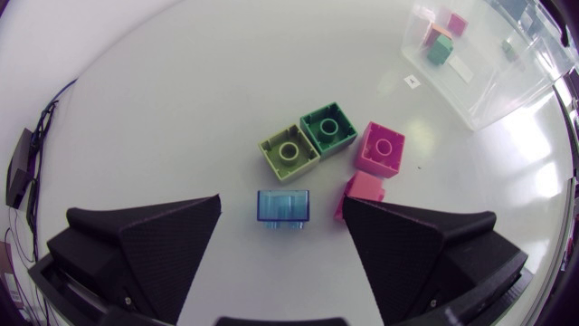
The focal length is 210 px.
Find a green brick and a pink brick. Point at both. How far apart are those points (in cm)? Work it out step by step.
Green brick: pixel (290, 166), depth ≈ 14.6 cm
Pink brick: pixel (365, 185), depth ≈ 11.9 cm
Difference across the image ≈ 4.6 cm
Depth difference = 14.6 − 11.9 = 2.7 cm
Total distance = √(difference across the image² + depth difference²) = √(4.6² + 2.7²) = 5.3 cm
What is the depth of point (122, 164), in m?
0.171
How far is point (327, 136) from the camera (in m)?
0.144
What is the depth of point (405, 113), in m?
0.169
